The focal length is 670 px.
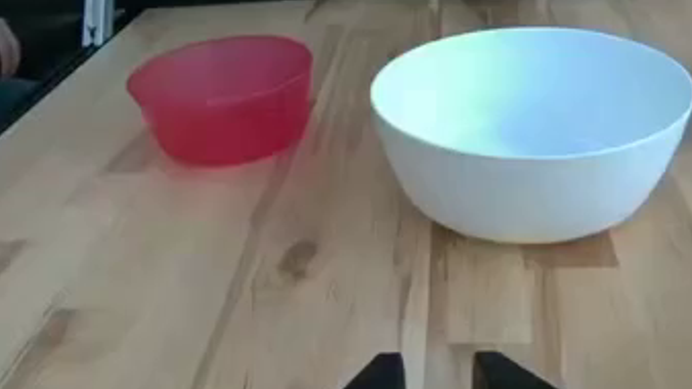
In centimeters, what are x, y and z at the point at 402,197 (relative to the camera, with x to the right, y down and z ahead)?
(3.3, 0.2, 37.9)

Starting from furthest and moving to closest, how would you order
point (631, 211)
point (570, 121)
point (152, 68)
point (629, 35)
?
point (629, 35), point (152, 68), point (570, 121), point (631, 211)

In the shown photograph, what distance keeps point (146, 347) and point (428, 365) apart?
126 millimetres

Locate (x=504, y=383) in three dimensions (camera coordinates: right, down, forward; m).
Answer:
(0.022, 0.026, 0.088)

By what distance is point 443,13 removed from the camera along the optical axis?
0.654m

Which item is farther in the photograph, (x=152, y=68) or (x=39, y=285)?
(x=152, y=68)

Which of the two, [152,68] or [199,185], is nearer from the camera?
[199,185]

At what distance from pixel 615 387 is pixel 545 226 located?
0.301ft

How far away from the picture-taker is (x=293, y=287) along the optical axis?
1.050 ft

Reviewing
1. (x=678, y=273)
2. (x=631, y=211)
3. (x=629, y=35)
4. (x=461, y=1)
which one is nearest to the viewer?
(x=678, y=273)

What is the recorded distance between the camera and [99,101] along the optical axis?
21.71 inches

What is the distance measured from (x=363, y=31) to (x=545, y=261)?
0.371 m

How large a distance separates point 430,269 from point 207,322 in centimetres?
10.8

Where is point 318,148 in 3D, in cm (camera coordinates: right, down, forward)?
(-1.7, -2.9, 43.9)

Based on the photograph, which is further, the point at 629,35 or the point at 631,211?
the point at 629,35

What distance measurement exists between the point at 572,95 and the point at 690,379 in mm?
202

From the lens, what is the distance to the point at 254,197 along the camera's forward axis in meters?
0.396

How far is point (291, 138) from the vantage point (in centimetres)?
44.6

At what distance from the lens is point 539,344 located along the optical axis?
268 mm

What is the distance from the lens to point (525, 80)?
1.337 ft

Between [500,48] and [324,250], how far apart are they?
0.169 meters

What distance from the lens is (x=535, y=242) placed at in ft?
1.059

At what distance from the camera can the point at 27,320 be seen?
32.1cm
